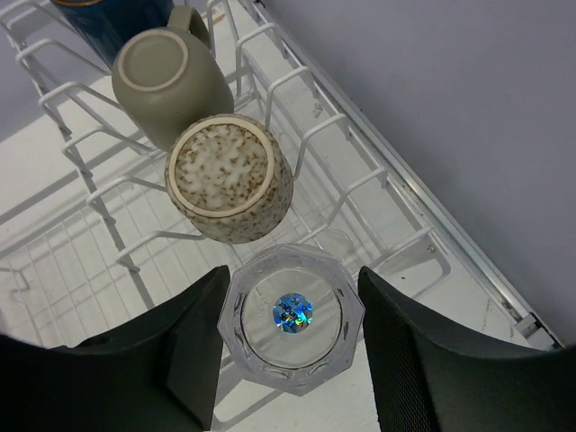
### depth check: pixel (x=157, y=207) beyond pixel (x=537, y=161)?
yes

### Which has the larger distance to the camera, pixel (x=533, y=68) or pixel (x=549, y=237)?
pixel (x=549, y=237)

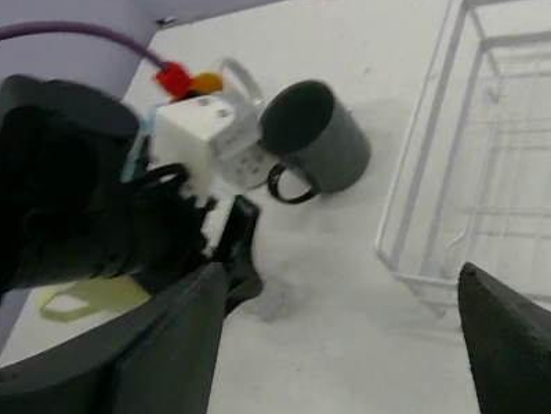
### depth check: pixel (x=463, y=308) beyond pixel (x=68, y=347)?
yes

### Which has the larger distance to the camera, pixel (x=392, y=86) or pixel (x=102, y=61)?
pixel (x=102, y=61)

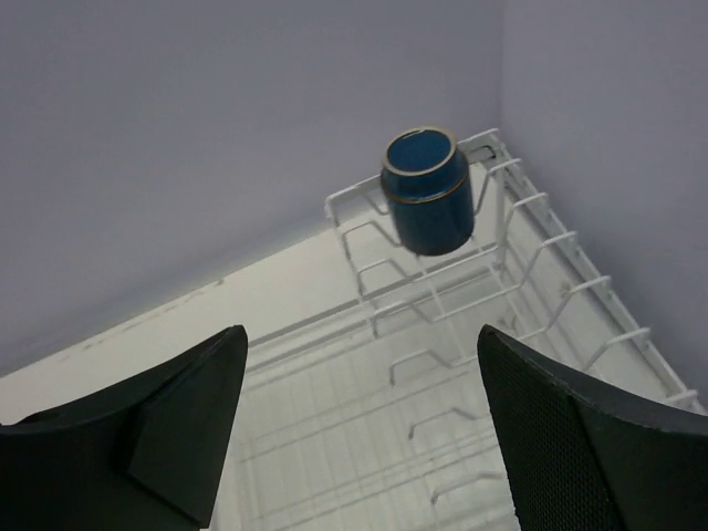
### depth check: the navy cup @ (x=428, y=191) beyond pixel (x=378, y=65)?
no

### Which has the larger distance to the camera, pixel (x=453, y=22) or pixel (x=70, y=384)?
pixel (x=70, y=384)

